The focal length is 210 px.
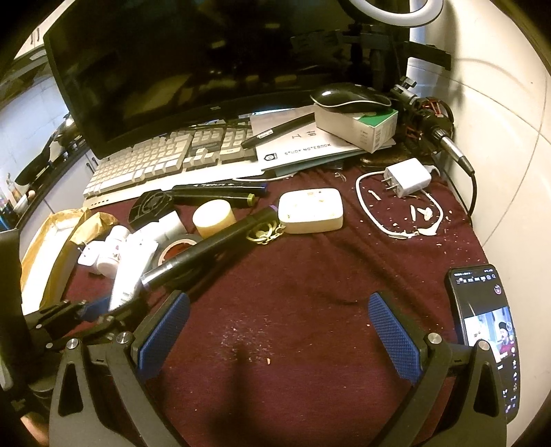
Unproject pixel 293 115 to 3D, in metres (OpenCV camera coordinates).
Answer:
(0.026, -0.188, 0.300)

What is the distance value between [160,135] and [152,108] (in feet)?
0.209

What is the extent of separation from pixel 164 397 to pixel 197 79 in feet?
1.417

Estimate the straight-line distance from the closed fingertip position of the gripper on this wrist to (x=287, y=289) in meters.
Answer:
0.039

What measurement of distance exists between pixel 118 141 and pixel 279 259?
1.499 feet

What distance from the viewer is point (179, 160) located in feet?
0.994

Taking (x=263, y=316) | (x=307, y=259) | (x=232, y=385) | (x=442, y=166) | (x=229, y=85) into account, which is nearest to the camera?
(x=232, y=385)

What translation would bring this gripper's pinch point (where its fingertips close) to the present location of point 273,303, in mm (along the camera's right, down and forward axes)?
(-4, 19, 31)

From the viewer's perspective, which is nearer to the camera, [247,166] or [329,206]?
[329,206]

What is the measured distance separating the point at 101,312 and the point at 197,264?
0.370 feet

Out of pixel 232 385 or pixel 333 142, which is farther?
pixel 333 142

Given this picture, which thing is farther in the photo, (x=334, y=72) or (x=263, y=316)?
(x=334, y=72)

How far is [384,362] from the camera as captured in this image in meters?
0.114

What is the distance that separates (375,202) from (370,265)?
8.8 centimetres

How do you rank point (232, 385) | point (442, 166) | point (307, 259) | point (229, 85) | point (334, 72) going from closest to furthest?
point (232, 385) → point (307, 259) → point (442, 166) → point (334, 72) → point (229, 85)

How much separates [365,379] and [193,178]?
0.315 m

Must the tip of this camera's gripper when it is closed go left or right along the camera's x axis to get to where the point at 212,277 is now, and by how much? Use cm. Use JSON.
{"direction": "left", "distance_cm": 5.9}

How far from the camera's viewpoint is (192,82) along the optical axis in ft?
0.922

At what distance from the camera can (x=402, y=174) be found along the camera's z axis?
0.213 metres

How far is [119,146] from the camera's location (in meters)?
0.360

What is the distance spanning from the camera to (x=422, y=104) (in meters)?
0.177

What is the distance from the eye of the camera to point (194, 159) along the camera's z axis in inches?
11.41

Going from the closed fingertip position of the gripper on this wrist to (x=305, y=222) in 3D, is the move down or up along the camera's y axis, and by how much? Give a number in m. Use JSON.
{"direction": "up", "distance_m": 0.046}

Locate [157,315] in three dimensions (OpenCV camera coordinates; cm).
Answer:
(-5.6, 3.9, 8.3)

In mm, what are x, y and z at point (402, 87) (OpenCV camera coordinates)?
(142, -165, 167)

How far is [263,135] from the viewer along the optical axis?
10.72 inches

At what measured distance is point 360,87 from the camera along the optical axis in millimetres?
208
